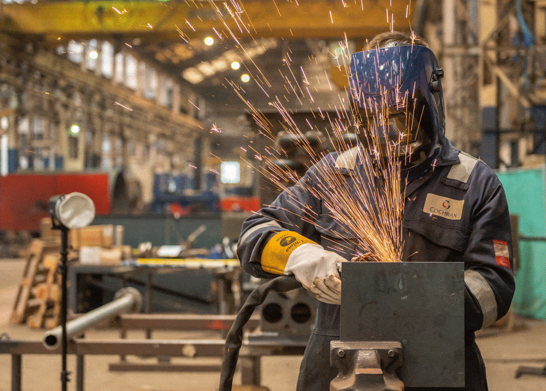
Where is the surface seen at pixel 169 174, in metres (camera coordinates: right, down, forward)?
(-4.08, -0.83, 21.43)

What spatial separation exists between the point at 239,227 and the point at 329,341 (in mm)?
3383

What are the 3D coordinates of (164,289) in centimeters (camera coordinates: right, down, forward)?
(-126, 109, 628)

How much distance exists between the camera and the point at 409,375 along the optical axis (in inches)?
42.7

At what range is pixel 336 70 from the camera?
9465 mm

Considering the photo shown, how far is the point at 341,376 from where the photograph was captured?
1082 mm

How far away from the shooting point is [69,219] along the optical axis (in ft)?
9.47

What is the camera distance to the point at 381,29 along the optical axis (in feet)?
29.4

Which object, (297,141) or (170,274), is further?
(170,274)

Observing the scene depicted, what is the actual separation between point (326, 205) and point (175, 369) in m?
2.92

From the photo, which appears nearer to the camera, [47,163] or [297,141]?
[297,141]

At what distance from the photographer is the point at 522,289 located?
21.7 feet

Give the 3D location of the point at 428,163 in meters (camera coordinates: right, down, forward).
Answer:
(0.45, -0.09, 1.59)

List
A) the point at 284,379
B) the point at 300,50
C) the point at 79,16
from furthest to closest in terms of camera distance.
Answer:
the point at 300,50 > the point at 79,16 > the point at 284,379

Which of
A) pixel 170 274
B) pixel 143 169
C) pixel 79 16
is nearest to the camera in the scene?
pixel 170 274

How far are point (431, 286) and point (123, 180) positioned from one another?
31.9 ft

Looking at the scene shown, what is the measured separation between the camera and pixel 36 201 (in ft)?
30.8

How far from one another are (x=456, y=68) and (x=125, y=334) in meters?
7.24

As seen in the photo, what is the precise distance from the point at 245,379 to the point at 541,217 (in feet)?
14.6

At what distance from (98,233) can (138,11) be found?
449 cm

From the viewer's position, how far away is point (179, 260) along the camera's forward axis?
18.1ft

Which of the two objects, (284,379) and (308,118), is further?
(284,379)

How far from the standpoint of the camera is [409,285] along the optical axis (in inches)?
42.6
